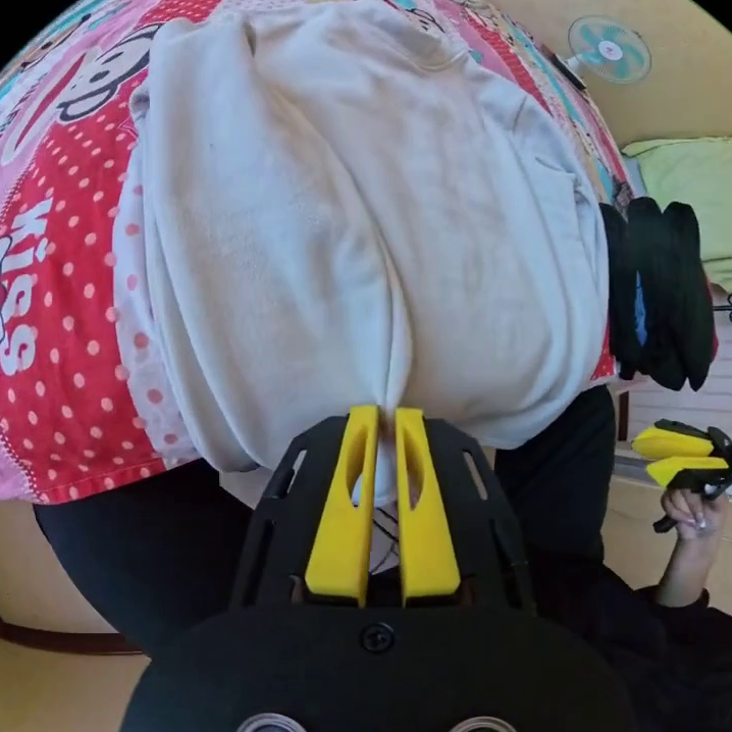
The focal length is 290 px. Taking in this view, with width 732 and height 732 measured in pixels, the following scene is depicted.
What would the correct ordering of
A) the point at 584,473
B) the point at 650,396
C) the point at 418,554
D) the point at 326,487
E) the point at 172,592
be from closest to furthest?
the point at 418,554
the point at 326,487
the point at 172,592
the point at 584,473
the point at 650,396

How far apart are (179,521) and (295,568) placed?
0.170m

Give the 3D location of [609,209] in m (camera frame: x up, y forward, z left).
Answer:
(0.306, 0.366, -0.421)

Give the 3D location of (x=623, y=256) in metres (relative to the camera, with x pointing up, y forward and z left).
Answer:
(0.212, 0.358, -0.431)

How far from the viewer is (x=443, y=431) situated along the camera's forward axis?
10.5 centimetres

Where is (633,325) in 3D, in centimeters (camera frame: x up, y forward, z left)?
(9.3, 36.9, -46.1)

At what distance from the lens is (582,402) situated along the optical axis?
0.416 metres

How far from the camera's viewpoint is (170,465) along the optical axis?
6.44 inches

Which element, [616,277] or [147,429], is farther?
[616,277]

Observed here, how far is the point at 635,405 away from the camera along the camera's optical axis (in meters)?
1.682

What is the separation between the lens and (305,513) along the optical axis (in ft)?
0.239

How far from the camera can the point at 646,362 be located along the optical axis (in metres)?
0.384

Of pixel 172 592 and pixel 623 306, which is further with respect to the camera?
pixel 623 306

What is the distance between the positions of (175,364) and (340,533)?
0.386 feet

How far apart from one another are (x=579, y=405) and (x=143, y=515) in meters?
0.594

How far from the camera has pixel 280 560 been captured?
0.197 feet

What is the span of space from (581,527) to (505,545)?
1.475 feet

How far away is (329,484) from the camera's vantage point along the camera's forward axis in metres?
0.082

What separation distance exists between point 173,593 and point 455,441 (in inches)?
8.12

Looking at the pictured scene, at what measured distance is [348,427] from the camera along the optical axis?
10.8 centimetres

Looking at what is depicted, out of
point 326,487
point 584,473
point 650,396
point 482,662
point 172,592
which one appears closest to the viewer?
point 482,662

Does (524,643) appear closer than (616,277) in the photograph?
Yes

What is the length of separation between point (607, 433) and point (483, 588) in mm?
528
